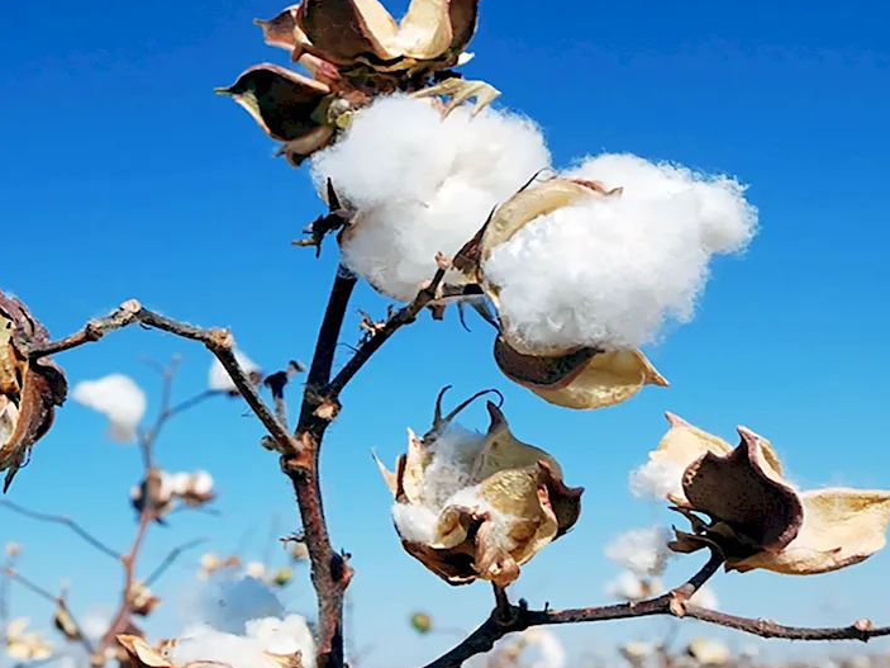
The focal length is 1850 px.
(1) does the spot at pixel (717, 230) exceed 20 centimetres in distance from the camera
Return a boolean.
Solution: True
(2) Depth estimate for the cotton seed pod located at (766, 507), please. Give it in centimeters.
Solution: Along the camera's viewing axis, the cotton seed pod located at (766, 507) is 39.7 centimetres out.
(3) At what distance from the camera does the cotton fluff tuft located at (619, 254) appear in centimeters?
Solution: In camera coordinates, the cotton fluff tuft located at (619, 254) has a depth of 37.5 centimetres.
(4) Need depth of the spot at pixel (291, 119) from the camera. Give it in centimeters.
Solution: The spot at pixel (291, 119) appears at a camera distance of 43.0 centimetres.
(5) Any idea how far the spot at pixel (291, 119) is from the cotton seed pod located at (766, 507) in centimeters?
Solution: Straight-line distance, the spot at pixel (291, 119) to the cotton seed pod located at (766, 507): 13.8 centimetres.
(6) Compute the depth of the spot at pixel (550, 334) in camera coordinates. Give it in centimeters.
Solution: The depth of the spot at pixel (550, 334) is 38.3 centimetres.
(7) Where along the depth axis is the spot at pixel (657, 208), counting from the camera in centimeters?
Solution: The range from the camera to the spot at pixel (657, 208) is 38.2 centimetres.
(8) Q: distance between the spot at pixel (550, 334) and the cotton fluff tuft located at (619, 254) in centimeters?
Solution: The straight-line distance between the spot at pixel (550, 334) and the cotton fluff tuft located at (619, 254) is 2.3 centimetres.
